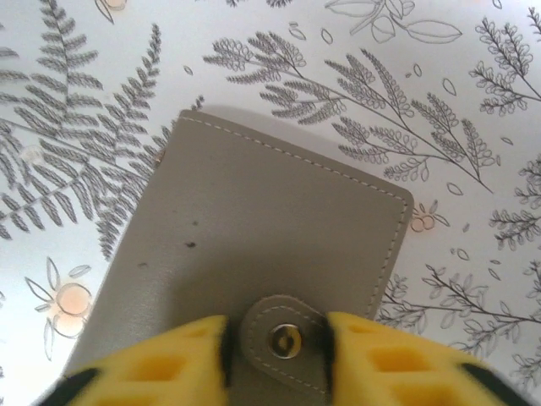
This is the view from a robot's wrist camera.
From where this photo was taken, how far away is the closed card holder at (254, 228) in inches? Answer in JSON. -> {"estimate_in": 3.8}
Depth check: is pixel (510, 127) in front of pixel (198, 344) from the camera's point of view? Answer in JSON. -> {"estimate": false}
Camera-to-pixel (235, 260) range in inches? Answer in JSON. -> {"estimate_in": 3.8}
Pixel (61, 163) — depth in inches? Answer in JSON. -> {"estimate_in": 4.2}
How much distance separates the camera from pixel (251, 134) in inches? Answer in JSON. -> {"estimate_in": 3.9}
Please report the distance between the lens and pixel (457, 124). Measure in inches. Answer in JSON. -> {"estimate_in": 4.6}
